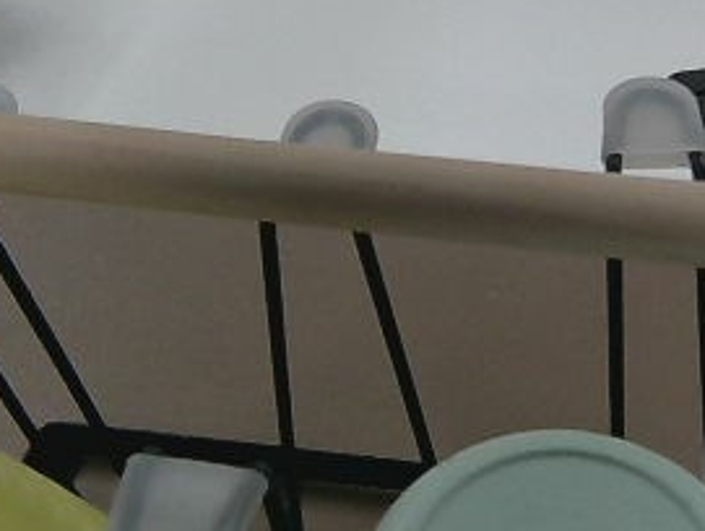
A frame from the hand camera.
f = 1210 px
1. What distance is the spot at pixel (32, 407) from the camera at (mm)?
approx. 414 millimeters
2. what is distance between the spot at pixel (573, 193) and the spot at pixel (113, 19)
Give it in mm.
approx. 636 millimeters
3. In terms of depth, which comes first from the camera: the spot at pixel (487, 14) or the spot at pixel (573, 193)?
the spot at pixel (573, 193)
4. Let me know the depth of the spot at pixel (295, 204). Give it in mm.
approx. 206 millimeters
